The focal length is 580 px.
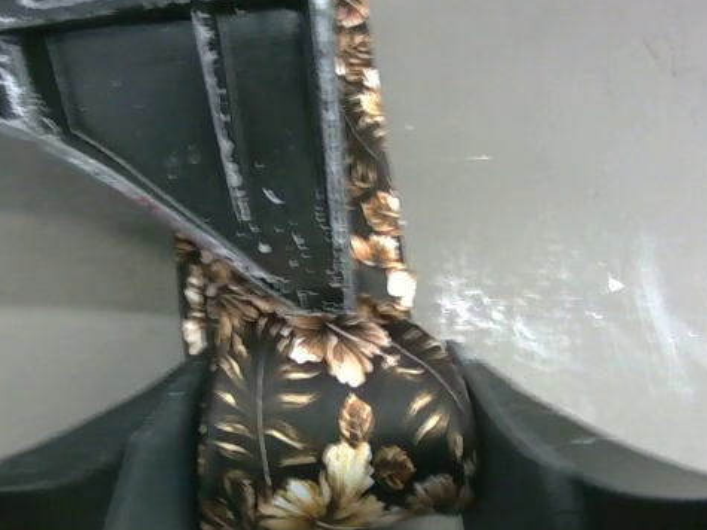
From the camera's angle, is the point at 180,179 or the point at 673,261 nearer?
the point at 180,179

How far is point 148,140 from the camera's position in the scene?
97 millimetres

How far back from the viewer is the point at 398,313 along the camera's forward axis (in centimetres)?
12.3

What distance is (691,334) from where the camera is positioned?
16.5 cm

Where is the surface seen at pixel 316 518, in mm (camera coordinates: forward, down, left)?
(102, 45, 7)

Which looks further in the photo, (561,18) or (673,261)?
(561,18)

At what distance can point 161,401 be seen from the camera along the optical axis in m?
0.102

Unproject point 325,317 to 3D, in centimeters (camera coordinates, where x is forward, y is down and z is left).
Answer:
(11.5, 1.1, 0.6)

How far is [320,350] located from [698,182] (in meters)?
0.139

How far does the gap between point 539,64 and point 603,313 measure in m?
0.085

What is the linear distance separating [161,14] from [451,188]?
0.106 meters

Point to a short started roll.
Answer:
(322, 432)

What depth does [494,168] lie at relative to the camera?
0.589ft

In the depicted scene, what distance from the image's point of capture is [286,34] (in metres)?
0.091

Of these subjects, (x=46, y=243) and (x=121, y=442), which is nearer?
(x=121, y=442)

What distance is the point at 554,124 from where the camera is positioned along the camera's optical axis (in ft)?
0.612

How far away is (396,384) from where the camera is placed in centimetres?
10.7

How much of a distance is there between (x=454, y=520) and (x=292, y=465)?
0.207 feet
